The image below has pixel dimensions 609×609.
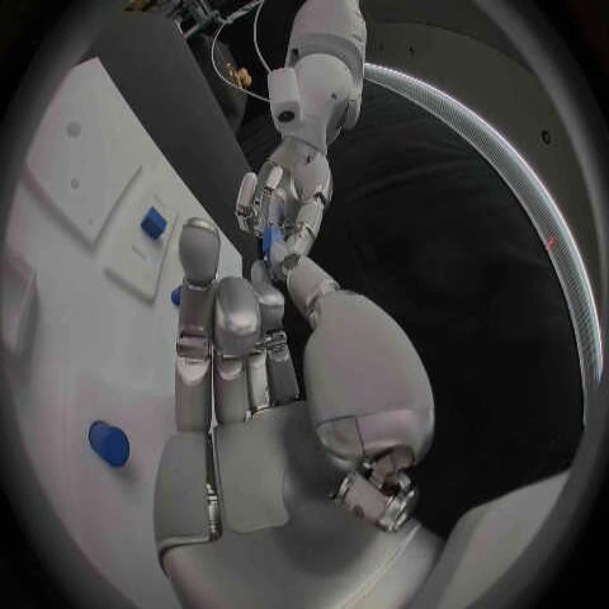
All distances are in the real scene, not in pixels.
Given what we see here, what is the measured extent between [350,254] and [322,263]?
133 millimetres

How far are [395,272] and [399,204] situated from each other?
0.337 metres

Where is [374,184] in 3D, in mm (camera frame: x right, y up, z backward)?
(423, 542, -835)

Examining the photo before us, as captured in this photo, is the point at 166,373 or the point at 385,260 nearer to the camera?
the point at 166,373

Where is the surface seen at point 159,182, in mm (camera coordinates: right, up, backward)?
(-171, 117, -145)

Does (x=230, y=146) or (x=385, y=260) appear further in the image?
(x=385, y=260)

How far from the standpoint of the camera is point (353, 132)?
3.464 feet

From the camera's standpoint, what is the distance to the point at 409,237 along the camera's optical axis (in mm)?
675

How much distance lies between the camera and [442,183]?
0.695 meters

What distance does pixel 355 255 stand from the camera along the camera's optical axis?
738 millimetres

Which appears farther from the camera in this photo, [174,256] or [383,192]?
[383,192]

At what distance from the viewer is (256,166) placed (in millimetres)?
1171

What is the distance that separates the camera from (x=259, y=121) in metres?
1.574

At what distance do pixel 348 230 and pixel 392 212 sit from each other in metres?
0.247

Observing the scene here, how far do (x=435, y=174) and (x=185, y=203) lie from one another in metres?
1.220

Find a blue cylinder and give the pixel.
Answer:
(108, 442)

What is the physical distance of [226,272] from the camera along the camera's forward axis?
0.885 feet

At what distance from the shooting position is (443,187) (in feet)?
2.253
